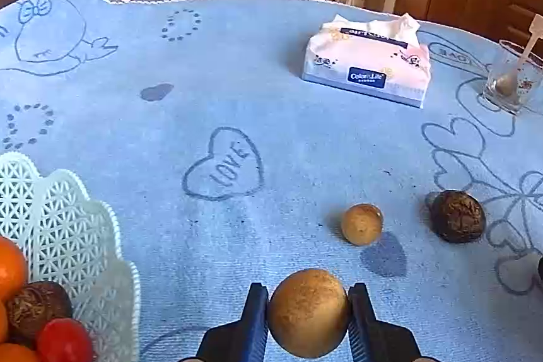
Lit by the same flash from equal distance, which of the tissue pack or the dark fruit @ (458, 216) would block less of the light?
The dark fruit.
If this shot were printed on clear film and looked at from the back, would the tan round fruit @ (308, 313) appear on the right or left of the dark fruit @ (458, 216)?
Right.
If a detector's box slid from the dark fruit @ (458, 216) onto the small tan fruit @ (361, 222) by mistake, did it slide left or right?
Left.
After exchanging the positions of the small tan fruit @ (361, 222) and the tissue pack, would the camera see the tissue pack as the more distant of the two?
No.
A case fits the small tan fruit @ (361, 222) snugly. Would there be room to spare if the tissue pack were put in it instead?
No.
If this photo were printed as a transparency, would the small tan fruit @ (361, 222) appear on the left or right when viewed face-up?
Right.
